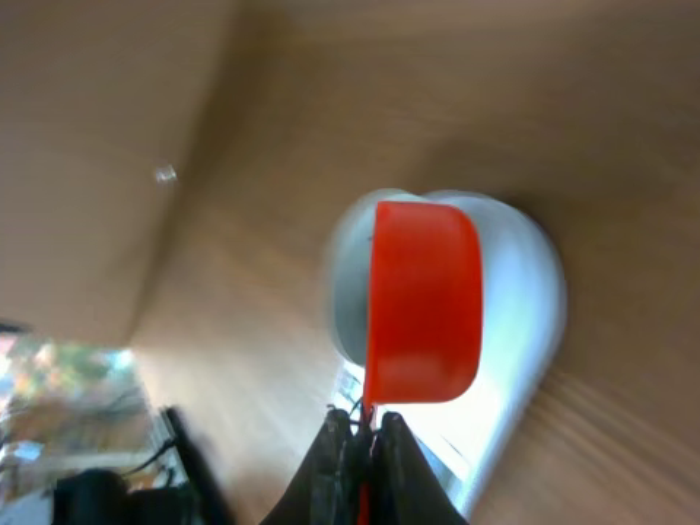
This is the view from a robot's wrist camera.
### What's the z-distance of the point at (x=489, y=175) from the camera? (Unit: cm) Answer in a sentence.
The point at (x=489, y=175) sits 36.9 cm from the camera.

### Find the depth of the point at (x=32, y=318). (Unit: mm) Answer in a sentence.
From the lens, the point at (x=32, y=318) is about 957 mm away.

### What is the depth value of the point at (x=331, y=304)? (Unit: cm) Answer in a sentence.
The range from the camera to the point at (x=331, y=304) is 35.3 cm.

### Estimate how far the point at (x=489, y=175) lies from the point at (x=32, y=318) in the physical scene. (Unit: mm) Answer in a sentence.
As the crow flies, the point at (x=32, y=318) to the point at (x=489, y=175) is 956 mm.

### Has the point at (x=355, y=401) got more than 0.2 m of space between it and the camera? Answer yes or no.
yes

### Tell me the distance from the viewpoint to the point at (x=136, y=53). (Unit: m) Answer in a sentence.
Looking through the camera, the point at (x=136, y=53) is about 0.904 m away.

